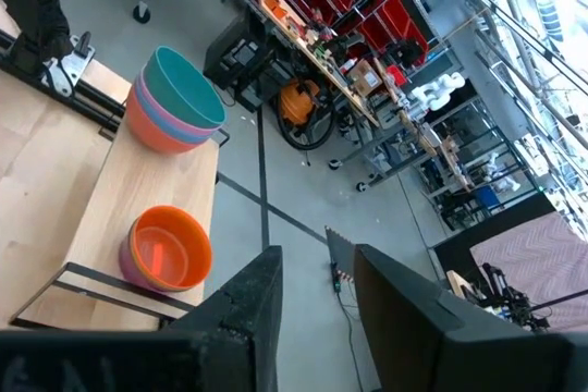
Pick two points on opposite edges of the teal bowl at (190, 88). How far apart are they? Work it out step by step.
Physical span ~ 13.8 cm
Edge pixels: (150, 59), (218, 127)
Span in the image = sqrt((218 - 150)**2 + (127 - 59)**2) = 96 px
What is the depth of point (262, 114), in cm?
331.3
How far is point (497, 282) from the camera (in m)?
2.442
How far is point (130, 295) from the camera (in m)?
0.442
